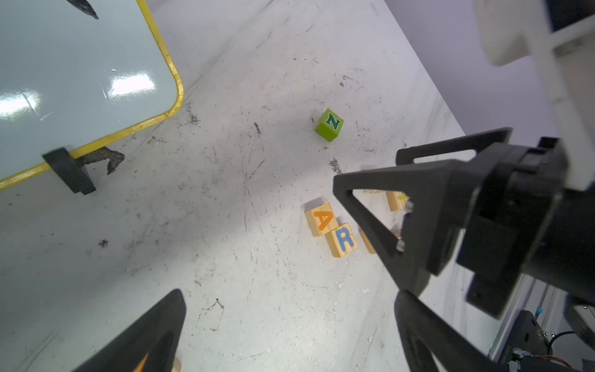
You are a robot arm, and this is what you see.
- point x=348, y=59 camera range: 370 mm
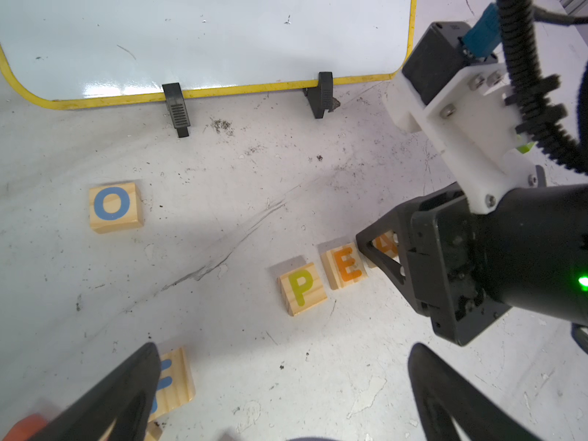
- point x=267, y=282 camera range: 200 mm
